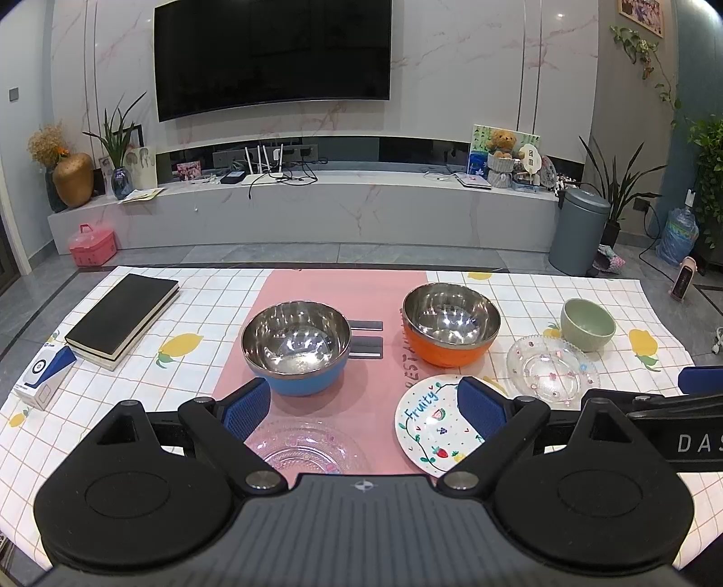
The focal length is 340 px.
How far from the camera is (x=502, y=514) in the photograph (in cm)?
4.7

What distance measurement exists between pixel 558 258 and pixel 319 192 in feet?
4.159

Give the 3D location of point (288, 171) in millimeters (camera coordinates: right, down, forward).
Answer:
(-388, -683, 1654)

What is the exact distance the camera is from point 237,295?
58.7 centimetres

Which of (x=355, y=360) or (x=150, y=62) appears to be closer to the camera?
(x=355, y=360)

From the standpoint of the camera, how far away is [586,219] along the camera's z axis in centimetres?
132.7

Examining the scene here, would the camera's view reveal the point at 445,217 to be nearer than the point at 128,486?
No

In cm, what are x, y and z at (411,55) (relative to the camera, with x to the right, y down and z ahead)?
(24.8, -124.3, 136.1)

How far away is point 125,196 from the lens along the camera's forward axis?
1588 millimetres

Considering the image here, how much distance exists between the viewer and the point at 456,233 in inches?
65.16

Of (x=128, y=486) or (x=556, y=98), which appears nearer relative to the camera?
(x=128, y=486)

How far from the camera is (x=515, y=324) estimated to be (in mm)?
528

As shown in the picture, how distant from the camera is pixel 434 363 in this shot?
42.9cm

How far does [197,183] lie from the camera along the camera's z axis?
1642mm

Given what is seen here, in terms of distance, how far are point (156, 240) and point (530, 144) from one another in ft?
7.220

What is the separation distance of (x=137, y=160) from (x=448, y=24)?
1.931 meters

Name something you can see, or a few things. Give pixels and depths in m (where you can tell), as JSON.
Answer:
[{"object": "black book", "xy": [122, 314], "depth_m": 0.490}, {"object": "pink runner", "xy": [316, 289], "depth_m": 0.606}, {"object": "small blue-white box", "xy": [43, 377]}, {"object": "small glass dish", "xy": [307, 445]}]

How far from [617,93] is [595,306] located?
6.305ft
